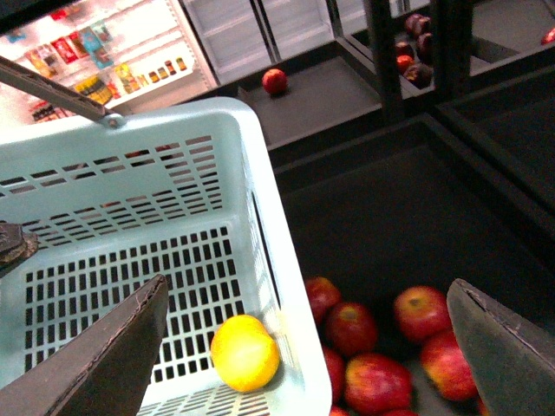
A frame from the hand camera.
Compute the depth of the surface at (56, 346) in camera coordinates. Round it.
Approximately 41 cm.

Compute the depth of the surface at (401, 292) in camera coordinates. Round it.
Approximately 54 cm.

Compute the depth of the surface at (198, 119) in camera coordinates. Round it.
Approximately 31 cm.

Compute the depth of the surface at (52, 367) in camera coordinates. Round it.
Approximately 6 cm.

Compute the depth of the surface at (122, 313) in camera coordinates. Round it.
Approximately 8 cm.

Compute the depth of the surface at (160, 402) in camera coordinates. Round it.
Approximately 38 cm.

